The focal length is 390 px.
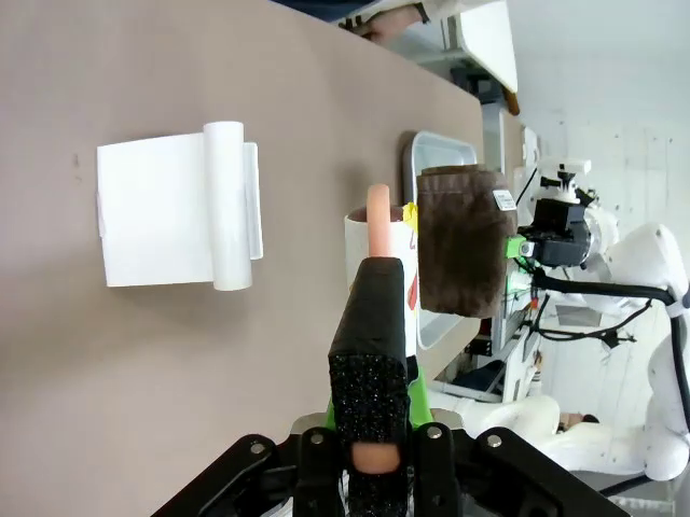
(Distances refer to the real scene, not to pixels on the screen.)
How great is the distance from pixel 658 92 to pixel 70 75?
3778 millimetres

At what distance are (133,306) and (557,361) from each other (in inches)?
151.24

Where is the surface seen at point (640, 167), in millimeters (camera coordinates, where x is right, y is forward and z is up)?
(2502, 2586, 823)

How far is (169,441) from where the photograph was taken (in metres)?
0.30

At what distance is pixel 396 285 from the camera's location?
135 millimetres

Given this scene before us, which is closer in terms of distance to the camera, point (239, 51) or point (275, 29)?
point (239, 51)

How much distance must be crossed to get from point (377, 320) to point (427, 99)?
24.62 inches

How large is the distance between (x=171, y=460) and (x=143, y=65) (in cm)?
33.7

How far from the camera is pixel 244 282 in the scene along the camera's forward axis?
249 mm

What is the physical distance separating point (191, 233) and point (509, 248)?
313 millimetres

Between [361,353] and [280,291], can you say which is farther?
[280,291]

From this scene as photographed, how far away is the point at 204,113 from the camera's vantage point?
12.01 inches

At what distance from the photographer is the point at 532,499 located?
7.5 centimetres

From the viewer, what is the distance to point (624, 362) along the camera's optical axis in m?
2.87

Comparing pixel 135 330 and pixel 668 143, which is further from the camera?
pixel 668 143

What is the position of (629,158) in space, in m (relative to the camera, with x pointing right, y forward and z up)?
(2.415, 2.643, 0.901)

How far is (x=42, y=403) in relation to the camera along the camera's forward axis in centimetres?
20.8

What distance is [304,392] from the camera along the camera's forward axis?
1.446ft

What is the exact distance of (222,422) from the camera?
347 mm

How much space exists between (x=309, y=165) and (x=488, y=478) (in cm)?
37.8

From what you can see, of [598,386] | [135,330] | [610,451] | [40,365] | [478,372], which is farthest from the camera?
[598,386]

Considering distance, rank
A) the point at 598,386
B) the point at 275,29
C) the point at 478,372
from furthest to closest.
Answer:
the point at 598,386
the point at 478,372
the point at 275,29

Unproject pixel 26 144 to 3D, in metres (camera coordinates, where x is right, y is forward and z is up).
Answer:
(-0.212, 0.190, 0.080)
